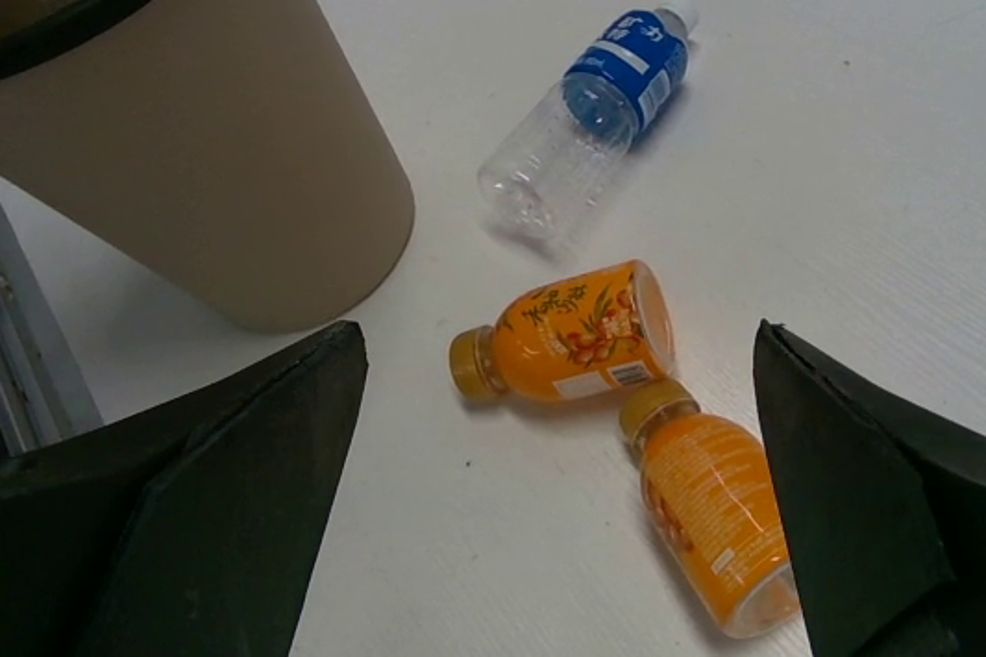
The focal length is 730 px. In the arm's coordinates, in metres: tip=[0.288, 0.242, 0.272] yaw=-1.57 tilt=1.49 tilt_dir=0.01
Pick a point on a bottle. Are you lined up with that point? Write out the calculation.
Bottle: at (709, 498)
Going straight down, the gripper lands at: (665, 582)
Gap right in the picture ≈ 0.026 m
Gap up in the picture ≈ 0.022 m
Picture right, in the arm's axes = (cos(yaw), sin(yaw)) = (cos(-1.57), sin(-1.57)) = (0.001, -1.000)
Picture up, in the arm's axes = (-sin(yaw), cos(yaw)) = (1.000, 0.001)
Move = gap right * picture right + gap up * picture up = 0.026 * (0.001, -1.000) + 0.022 * (1.000, 0.001) = (0.022, -0.026) m
Goal = tip + move = (0.288, 0.242) + (0.022, -0.026) = (0.310, 0.216) m
Distance to move = sqrt(0.022^2 + (-0.026)^2) = 0.034 m
Lined up (within 0.02 m)? 0.034 >= 0.02, so no
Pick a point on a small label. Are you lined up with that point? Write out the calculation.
Small label: at (639, 56)
Going straight down, the gripper lands at: (665, 582)
Gap right in the picture ≈ 0.006 m, ignoring height (the point only appears left of the landing spot because of the viewpoint)
Gap up in the picture ≈ 0.303 m
Picture right, in the arm's axes = (cos(yaw), sin(yaw)) = (cos(-1.57), sin(-1.57)) = (0.001, -1.000)
Picture up, in the arm's axes = (-sin(yaw), cos(yaw)) = (1.000, 0.001)
Move = gap right * picture right + gap up * picture up = 0.006 * (0.001, -1.000) + 0.303 * (1.000, 0.001) = (0.303, -0.006) m
Goal = tip + move = (0.288, 0.242) + (0.303, -0.006) = (0.591, 0.236) m
Distance to move = sqrt(0.303^2 + (-0.006)^2) = 0.303 m
Lined up (within 0.02 m)? 0.303 >= 0.02, so no
